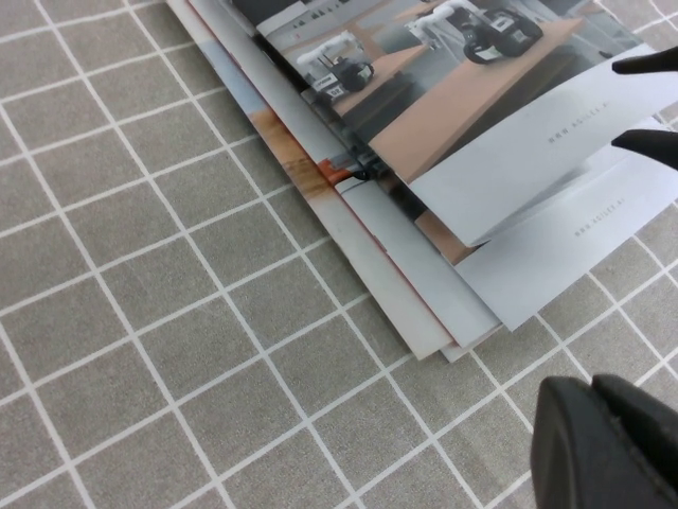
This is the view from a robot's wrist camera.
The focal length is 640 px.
> At what distance from the camera does the orange-and-blue cover at (308, 175) appear (millimetres)? Roughly is fine. Answer in JSON.
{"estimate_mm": 365}
> Give me the depth of pixel (420, 134). I need it in millimetres. Roughly is fine. Answer in JSON.
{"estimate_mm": 333}
> In the actual world, pixel (341, 303) is how far from the orange-and-blue cover at (308, 175) (millimetres)? Roughly is fine. Answer in JSON.
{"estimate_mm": 81}
> Depth to pixel (51, 196), please. I need it in millimetres. Roughly is fine. Answer in JSON.
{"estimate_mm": 334}
> how far is pixel (253, 209) from pixel (51, 196) in real life
I need it in millimetres. Roughly is fine. Answer in JSON.
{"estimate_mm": 104}
> Please report the distance between the lens and pixel (253, 209). I need it in millimetres. Roughly is fine. Answer in JSON.
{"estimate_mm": 352}
